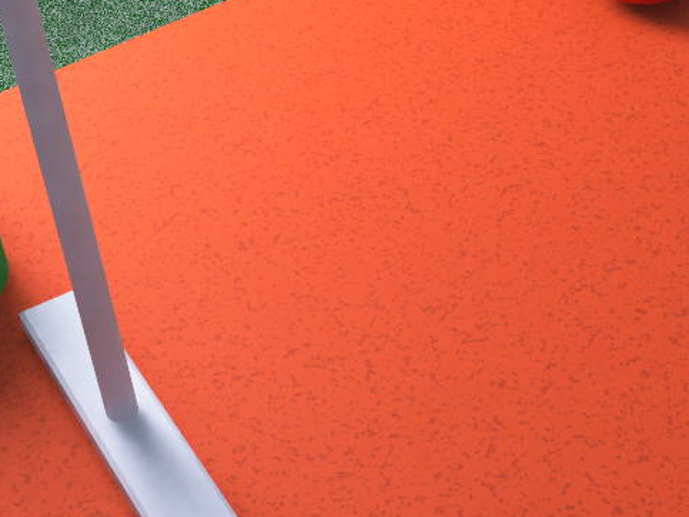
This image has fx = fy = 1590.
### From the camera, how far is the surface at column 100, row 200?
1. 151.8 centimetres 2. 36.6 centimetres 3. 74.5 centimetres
3

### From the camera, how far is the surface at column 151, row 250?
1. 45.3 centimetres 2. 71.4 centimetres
2

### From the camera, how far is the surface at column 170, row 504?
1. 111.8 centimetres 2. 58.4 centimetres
2

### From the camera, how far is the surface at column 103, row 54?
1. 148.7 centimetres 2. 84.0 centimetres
2

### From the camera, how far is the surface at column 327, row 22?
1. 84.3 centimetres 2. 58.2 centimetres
1

